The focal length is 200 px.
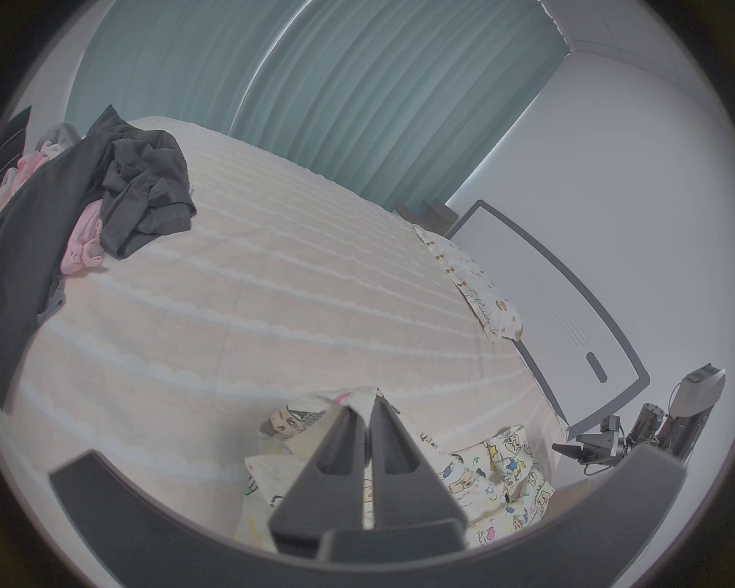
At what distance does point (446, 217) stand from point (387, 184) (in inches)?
20.93

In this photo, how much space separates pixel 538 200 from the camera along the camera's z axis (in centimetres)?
90.7

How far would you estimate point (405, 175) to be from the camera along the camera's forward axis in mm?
1361

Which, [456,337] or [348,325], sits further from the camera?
[456,337]

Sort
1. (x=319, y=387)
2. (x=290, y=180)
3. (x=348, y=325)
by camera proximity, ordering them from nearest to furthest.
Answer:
(x=319, y=387), (x=348, y=325), (x=290, y=180)

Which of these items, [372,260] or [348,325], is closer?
[348,325]

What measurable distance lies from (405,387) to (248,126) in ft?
4.85

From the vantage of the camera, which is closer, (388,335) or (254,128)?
(388,335)

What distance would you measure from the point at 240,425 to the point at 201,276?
18.7 cm

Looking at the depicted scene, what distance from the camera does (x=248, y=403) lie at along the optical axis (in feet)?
0.51

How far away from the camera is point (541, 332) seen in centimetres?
78.0

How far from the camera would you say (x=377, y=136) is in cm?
108.3

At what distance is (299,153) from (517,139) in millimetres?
1611

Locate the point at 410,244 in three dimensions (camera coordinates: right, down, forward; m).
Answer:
(0.202, -0.230, 0.888)

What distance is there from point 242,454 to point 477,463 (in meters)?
0.34

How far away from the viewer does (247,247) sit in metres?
0.29

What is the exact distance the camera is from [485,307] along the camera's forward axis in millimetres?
701

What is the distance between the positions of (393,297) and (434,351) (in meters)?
0.15

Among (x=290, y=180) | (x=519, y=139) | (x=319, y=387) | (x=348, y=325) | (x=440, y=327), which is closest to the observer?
(x=319, y=387)

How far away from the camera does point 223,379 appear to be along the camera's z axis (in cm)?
15.7

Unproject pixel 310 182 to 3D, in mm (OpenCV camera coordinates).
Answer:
(-236, -474, 755)

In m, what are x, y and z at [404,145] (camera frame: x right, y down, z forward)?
(0.265, -1.031, 1.167)

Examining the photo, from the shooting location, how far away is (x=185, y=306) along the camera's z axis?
0.576 ft
